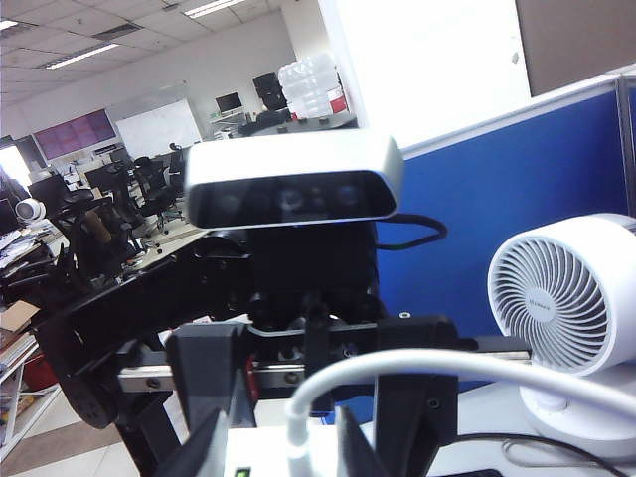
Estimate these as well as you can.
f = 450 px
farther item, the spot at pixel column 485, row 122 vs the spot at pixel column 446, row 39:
spot at pixel column 446, row 39
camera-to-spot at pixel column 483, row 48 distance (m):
1.93
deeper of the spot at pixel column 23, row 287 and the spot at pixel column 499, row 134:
spot at pixel column 23, row 287
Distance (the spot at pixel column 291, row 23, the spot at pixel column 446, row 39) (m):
4.29
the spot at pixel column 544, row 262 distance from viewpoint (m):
0.58
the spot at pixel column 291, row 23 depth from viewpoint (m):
5.67
